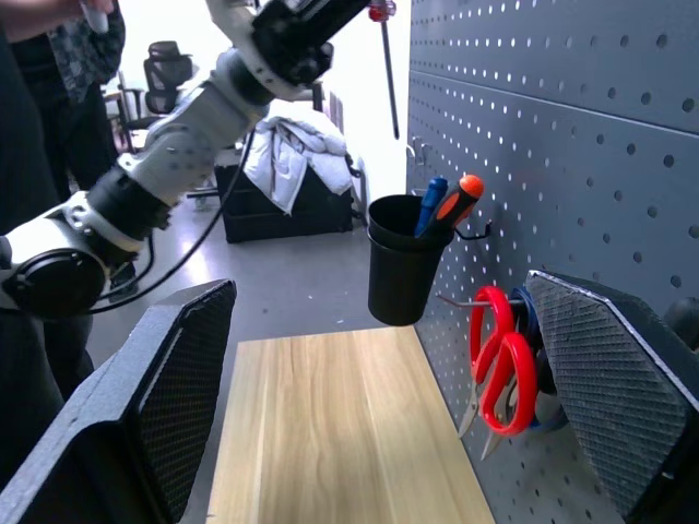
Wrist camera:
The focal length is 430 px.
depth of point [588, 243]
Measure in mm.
253

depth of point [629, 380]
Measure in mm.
69

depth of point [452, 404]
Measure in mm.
534

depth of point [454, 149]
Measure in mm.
456

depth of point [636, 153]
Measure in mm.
212

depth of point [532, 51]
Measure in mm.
294

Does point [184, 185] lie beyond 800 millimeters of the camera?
No.

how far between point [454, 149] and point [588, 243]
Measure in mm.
231

